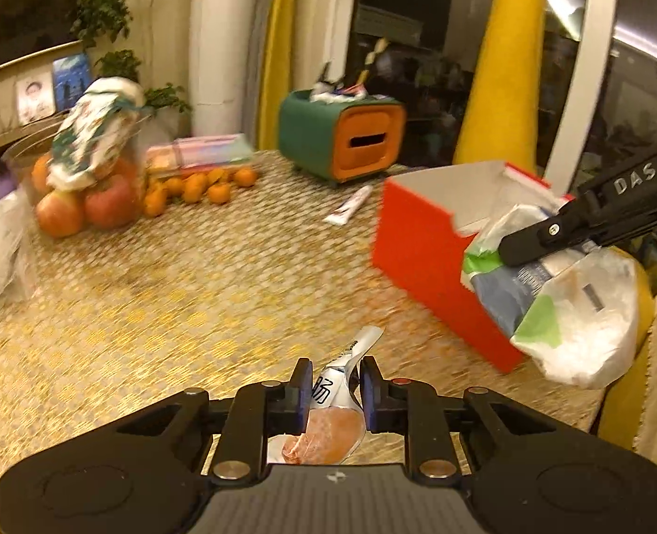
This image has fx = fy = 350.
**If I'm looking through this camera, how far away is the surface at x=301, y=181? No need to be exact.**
I'd say 60 cm.

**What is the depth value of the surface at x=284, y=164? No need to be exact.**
Close to 66 cm.

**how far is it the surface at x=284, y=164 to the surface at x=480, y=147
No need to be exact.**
They're about 40 cm apart.

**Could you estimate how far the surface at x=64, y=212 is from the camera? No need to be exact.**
Roughly 38 cm.

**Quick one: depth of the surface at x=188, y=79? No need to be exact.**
Close to 155 cm.

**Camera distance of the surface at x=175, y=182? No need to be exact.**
It's 51 cm away.

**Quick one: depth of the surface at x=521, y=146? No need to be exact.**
The surface at x=521, y=146 sits about 61 cm away.

